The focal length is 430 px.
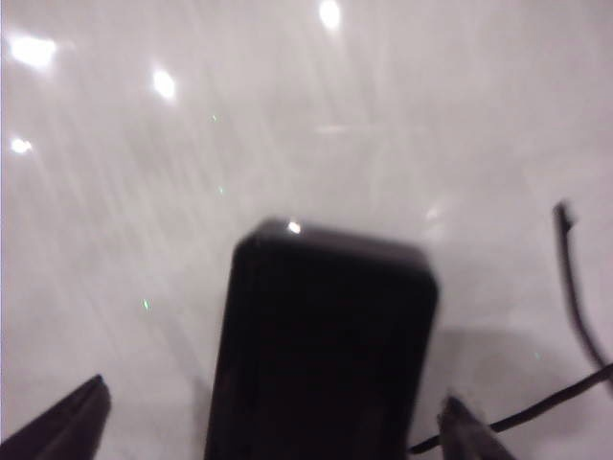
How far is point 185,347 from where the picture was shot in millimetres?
145

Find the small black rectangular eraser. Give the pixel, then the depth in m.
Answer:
(324,345), 0.135 m

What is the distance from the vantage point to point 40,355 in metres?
0.15

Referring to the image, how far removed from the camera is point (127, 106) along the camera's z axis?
0.443 ft

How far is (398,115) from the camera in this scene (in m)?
0.13

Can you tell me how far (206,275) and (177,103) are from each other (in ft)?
0.18

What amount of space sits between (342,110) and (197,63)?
0.04 metres

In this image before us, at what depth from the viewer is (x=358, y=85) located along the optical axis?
0.13 meters

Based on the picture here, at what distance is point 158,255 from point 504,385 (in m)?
0.12

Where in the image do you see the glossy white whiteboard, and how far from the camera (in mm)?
(191, 172), 135 mm

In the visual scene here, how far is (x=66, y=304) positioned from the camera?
0.489ft

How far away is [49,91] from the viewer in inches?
5.45

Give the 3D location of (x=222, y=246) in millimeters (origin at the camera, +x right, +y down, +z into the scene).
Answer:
(-28, 6, 138)

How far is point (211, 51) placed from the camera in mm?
129

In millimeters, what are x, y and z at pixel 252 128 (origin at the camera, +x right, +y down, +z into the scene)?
(-18, -30, 132)

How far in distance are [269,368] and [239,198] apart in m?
0.05
